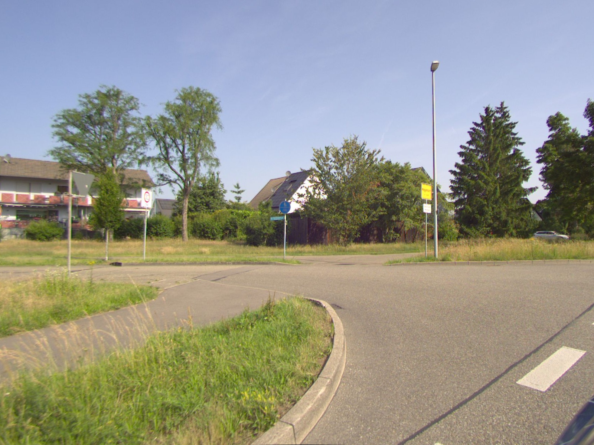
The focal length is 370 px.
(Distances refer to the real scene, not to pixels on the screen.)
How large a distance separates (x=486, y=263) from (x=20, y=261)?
2156 cm

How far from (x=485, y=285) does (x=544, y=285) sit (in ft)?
4.39

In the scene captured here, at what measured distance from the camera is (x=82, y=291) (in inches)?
299

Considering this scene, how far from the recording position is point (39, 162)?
45387 mm

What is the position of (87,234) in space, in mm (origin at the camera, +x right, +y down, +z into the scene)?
(-21915, 1231, 38947)

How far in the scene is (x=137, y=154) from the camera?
99.6 feet

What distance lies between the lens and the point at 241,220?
36.3 metres

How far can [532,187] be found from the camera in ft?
131

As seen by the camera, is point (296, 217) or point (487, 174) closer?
point (296, 217)

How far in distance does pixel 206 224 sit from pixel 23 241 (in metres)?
15.2

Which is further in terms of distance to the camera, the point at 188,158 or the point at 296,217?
the point at 188,158

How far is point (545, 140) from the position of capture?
88.3ft

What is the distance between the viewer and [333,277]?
36.1ft

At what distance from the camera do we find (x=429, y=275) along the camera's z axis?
36.2ft

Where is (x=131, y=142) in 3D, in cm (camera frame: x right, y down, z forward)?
(-1373, -645, 3091)

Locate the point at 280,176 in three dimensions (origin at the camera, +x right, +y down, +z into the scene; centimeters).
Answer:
(-324, -852, 7113)

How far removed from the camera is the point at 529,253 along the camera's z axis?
14.9 meters

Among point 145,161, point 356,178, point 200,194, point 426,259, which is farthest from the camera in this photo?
point 200,194

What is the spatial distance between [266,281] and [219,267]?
488cm

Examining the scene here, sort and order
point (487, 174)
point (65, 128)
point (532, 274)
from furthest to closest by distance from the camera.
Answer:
point (487, 174), point (65, 128), point (532, 274)

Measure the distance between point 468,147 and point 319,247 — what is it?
88.7ft

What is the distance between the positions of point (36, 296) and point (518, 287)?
33.9ft

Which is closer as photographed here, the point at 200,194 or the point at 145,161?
the point at 145,161
